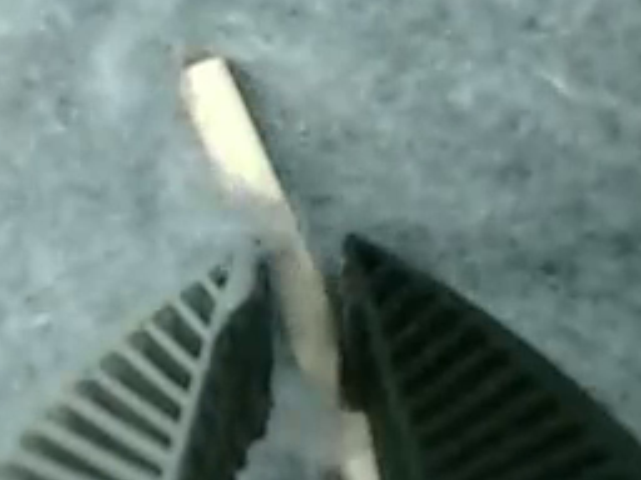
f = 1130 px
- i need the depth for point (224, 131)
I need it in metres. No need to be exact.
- 0.12 m.
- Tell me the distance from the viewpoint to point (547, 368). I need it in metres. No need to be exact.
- 0.10 m.
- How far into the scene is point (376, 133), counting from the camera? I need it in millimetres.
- 119 mm.
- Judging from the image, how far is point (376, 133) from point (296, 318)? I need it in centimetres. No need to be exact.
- 2 cm.
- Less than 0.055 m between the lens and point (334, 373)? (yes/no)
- No.
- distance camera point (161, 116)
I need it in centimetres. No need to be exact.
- 12 cm.
